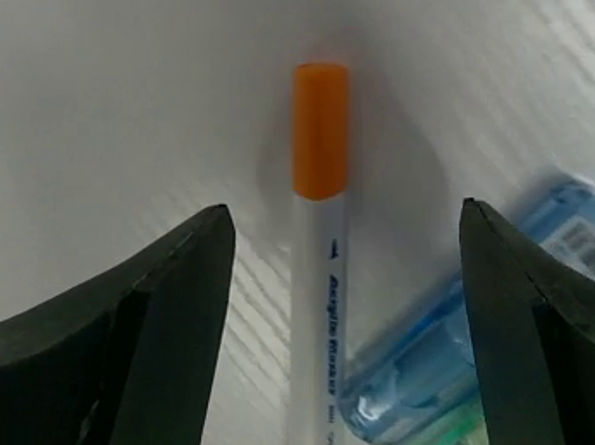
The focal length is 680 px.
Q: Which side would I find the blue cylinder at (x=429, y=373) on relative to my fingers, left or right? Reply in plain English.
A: Horizontally, the blue cylinder at (x=429, y=373) is offset from the gripper to the right.
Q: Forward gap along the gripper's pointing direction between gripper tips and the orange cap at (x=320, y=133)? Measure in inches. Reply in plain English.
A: In the gripper's forward direction, the gap from the tips to the orange cap at (x=320, y=133) measures 0.6 in.
